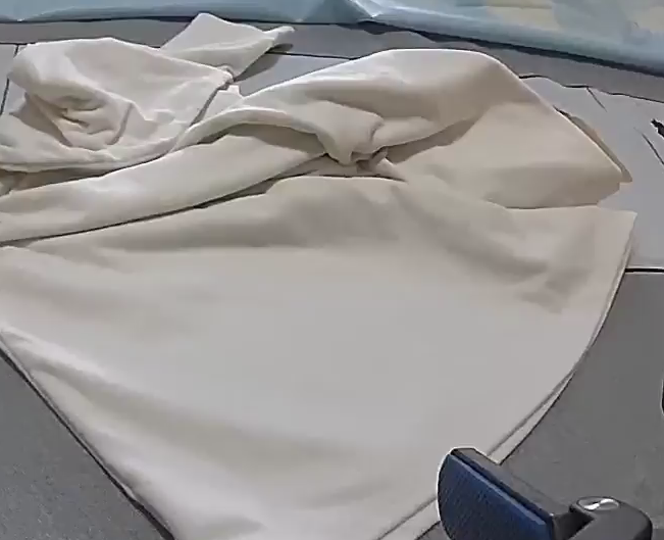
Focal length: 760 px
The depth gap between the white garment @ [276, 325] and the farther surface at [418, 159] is 115 millimetres.
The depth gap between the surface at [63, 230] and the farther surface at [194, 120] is 103 millimetres.
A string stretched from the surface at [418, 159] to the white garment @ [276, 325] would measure 178 millimetres.
